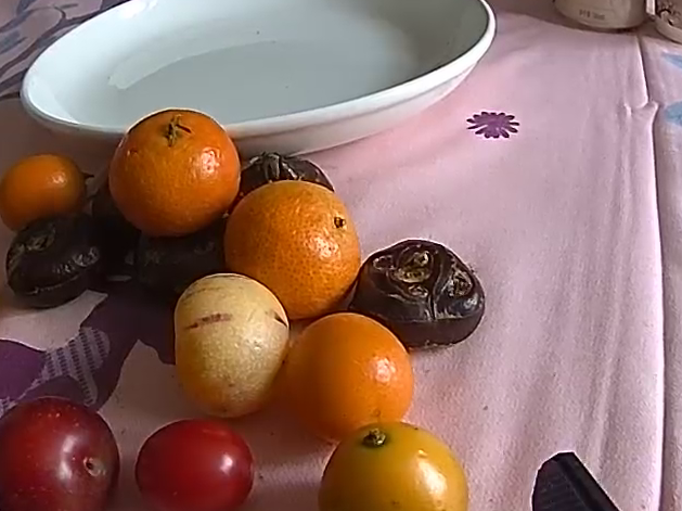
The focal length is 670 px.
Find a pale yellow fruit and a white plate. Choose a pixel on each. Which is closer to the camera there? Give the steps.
Pale yellow fruit: at (229, 324), depth: about 18.2 cm
White plate: at (313, 55), depth: about 37.0 cm
Comparison: 18.2 < 37.0
Closer: pale yellow fruit
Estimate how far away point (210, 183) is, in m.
0.220
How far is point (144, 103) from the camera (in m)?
0.356
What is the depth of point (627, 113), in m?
0.297
